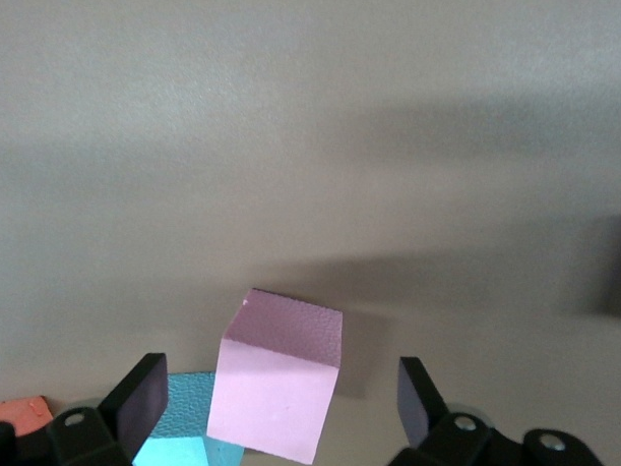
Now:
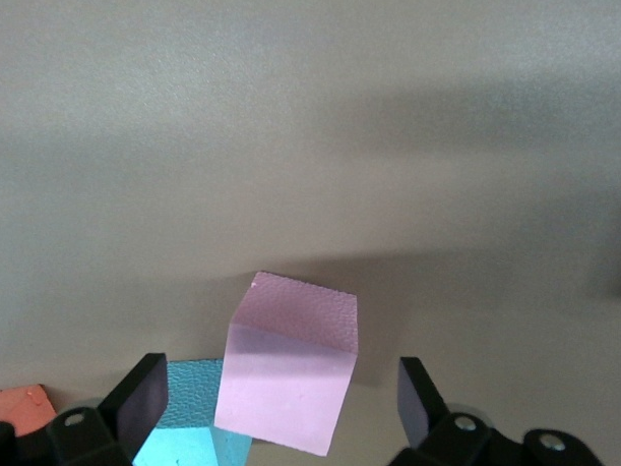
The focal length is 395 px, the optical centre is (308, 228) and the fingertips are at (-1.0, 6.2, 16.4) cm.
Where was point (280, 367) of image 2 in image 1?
[268, 380]
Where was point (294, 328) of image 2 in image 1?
[281, 343]
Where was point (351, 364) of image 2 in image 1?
[333, 377]
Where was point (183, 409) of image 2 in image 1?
[178, 420]
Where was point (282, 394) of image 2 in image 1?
[269, 405]
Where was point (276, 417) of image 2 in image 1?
[265, 427]
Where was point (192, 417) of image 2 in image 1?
[186, 427]
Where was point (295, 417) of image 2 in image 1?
[282, 428]
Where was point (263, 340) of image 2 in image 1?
[252, 355]
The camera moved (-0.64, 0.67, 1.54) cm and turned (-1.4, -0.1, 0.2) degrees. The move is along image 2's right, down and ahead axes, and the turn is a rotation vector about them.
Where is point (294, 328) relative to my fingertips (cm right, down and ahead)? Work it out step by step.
Match in image 1: (281, 343)
Lens distortion: small
Without the rotation = (281, 343) rotated by (1.4, 0.1, -0.2) degrees = (282, 333)
Shift in x = 282 − 294 = -12 px
Pixels from centre = 282 − 308 = -26 px
Depth = (focal length × move right − pixels from centre × move ahead) ÷ shift = (395 × (-0.64) − (-26) × 1.54) ÷ (-12) = (-252.8 − (-40.04)) ÷ (-12) = -212.76 ÷ (-12) = 17.7 cm
Right of the camera = (x − centre x) × depth ÷ focal length = (294 − 308) × 17.7 ÷ 395 = -0.6 cm
Down from the camera = (y − centre y) × depth ÷ focal length = (328 − 228) × 17.7 ÷ 395 = 4.5 cm
From the fingertips = (right, down, depth) − fingertips = (-0.6, 4.5, 17.7) − (-1.0, 6.2, 16.4) = (0.4, -1.7, 1.3) cm
If I closed now, would that point be between the fingertips? no
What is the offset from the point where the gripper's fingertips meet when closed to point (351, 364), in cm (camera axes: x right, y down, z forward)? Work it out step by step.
Match in image 1: (333, 377)
Lens distortion: small
Without the rotation = (333, 377) rotated by (1.4, 0.1, -0.2) degrees = (334, 366)
Shift in x = 334 − 351 = -17 px
Pixels from centre = 334 − 308 = 26 px
Depth = (focal length × move right − pixels from centre × move ahead) ÷ shift = (395 × (-0.64) − 26 × 1.54) ÷ (-17) = (-252.8 − 40.04) ÷ (-17) = -292.84 ÷ (-17) = 17.2 cm
Right of the camera = (x − centre x) × depth ÷ focal length = (351 − 308) × 17.2 ÷ 395 = 1.9 cm
Down from the camera = (y − centre y) × depth ÷ focal length = (364 − 228) × 17.2 ÷ 395 = 5.9 cm
From the fingertips = (right, down, depth) − fingertips = (1.9, 5.9, 17.2) − (-1.0, 6.2, 16.4) = (2.9, -0.3, 0.8) cm
If I closed now, would that point be between the fingertips? maybe
